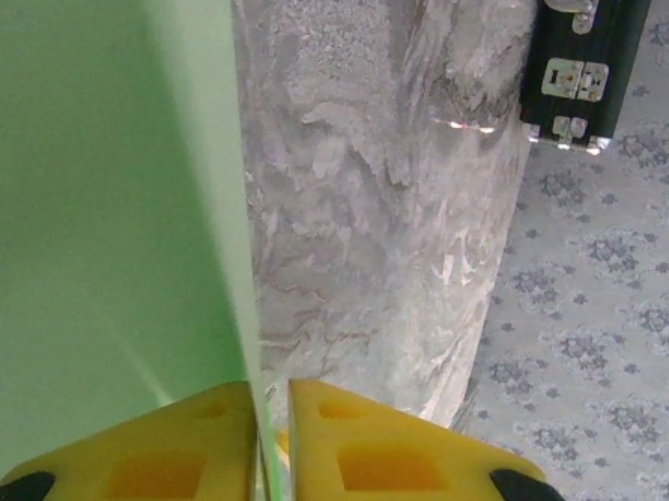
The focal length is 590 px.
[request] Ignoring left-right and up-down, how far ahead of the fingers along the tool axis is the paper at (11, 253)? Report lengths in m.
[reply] About 0.017 m.
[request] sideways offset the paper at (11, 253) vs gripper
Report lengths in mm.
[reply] 44 mm left to line up with the paper at (11, 253).
